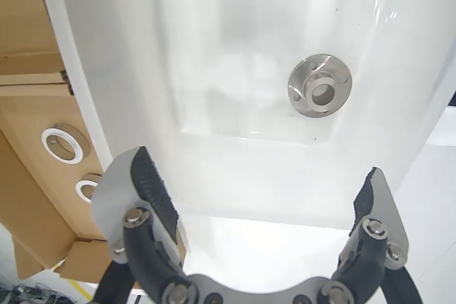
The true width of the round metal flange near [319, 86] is 54 millimetres.
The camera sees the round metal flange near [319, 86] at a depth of 182 millimetres.
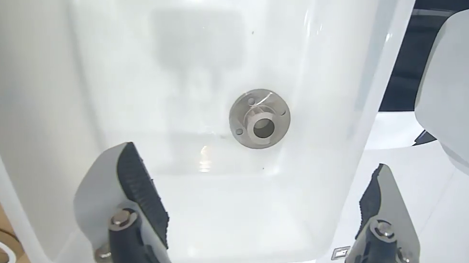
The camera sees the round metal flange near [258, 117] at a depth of 190 millimetres.
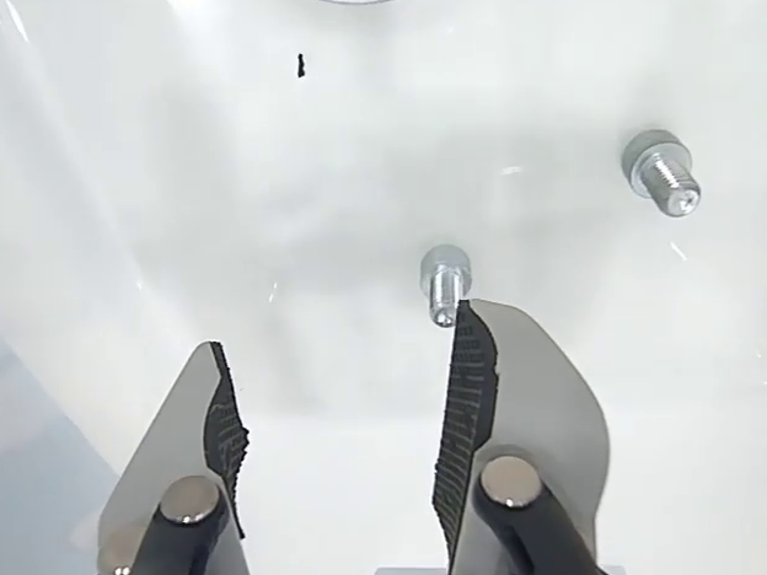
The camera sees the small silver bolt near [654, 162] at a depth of 116 millimetres.
